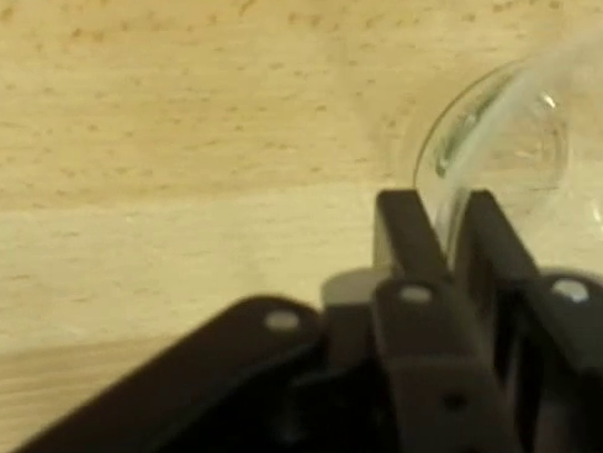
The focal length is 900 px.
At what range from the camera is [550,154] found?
261mm

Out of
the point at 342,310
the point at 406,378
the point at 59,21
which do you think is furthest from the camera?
the point at 59,21

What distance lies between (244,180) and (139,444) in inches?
6.66

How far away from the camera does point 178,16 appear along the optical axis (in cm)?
24.6

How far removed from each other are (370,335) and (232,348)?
18 millimetres

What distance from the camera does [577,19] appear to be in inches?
9.89

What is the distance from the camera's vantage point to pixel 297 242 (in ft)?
0.868

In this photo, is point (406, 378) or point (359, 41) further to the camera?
point (359, 41)

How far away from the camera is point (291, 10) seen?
0.810ft

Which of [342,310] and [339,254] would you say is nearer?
[342,310]

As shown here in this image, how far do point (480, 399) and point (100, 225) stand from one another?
183 millimetres

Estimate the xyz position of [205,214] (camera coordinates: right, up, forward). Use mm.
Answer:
(-28, 4, 261)

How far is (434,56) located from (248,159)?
0.060 meters

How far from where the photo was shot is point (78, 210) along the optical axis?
0.851 ft

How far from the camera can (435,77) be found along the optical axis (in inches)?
9.99

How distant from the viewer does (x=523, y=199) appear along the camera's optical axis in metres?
0.264

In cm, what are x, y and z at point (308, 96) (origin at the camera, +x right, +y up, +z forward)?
(0.2, 3.6, 25.4)

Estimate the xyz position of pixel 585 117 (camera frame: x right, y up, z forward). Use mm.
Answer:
(81, 31, 259)

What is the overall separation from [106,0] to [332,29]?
0.062 metres

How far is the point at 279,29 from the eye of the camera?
0.814ft

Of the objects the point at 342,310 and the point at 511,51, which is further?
the point at 511,51

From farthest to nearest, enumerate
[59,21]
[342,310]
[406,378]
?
[59,21] > [342,310] > [406,378]

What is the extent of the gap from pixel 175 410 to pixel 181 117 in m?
0.163
